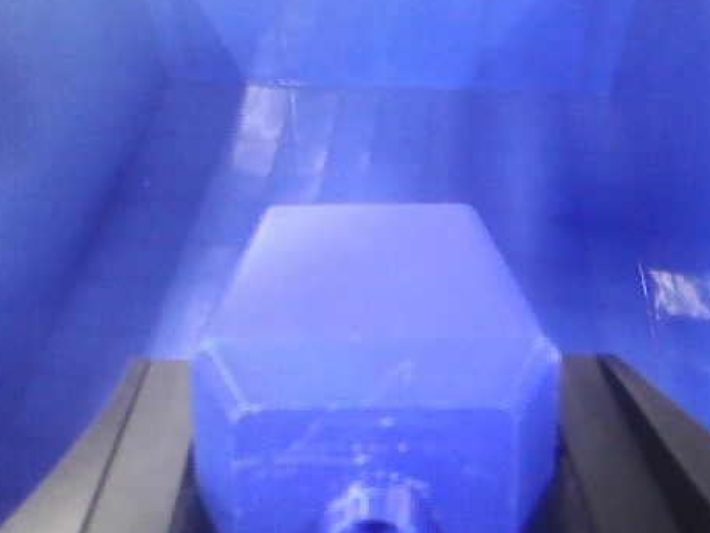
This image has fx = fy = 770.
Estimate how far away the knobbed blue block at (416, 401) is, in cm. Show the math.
True size ≈ 3.9 cm
Edge pixels: (196, 401), (554, 401)
Size in pixels = 554 - 196 = 358 px
Distance = focal length * true size / size in pixels = 770 * 3.9 / 358 = 8.4 cm
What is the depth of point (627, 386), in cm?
9.8
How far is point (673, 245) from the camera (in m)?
0.375
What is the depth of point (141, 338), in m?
0.388
